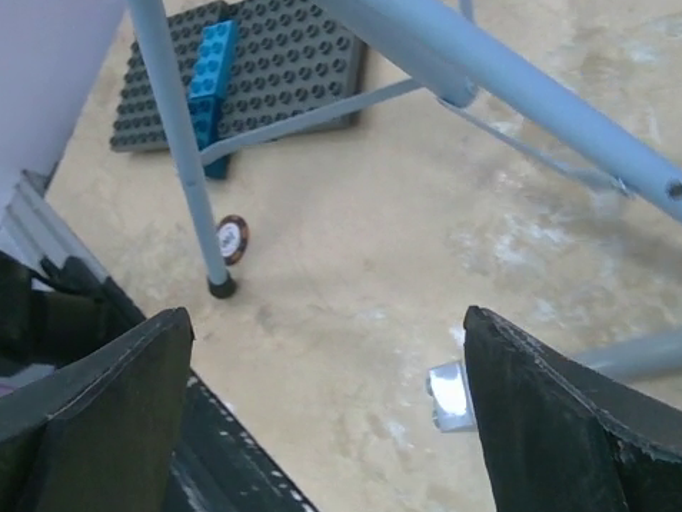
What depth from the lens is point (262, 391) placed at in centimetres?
42.7

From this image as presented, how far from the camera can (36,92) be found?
70.2 cm

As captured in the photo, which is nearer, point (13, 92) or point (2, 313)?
point (2, 313)

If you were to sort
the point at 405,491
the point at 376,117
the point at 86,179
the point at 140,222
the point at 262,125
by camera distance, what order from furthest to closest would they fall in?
the point at 86,179 > the point at 140,222 > the point at 262,125 > the point at 376,117 > the point at 405,491

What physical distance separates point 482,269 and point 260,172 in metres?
0.205

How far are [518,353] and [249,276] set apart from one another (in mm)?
361

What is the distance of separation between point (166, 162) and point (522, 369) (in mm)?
500

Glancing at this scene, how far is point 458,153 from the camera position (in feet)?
1.201

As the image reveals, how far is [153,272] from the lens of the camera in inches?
21.16

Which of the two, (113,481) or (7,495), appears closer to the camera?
(7,495)

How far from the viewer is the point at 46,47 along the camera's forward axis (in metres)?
0.688

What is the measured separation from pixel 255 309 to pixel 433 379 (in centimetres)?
16.3

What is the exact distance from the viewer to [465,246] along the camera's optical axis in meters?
0.351

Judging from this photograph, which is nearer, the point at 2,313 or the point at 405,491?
the point at 405,491

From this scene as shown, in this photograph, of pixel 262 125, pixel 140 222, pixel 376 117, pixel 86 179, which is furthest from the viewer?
pixel 86 179

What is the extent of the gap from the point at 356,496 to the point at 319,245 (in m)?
0.160

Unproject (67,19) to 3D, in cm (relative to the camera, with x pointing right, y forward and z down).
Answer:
(-31.0, 69.0, -26.9)

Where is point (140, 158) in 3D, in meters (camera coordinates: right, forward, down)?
(-0.192, 0.589, -0.094)

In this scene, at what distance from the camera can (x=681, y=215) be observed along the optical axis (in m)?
0.164

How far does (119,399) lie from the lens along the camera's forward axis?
99mm

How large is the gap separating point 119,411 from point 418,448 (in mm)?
270

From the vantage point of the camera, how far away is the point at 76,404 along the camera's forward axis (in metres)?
0.086

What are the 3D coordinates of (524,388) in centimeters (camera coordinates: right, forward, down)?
(3.1, 10.5, 2.2)
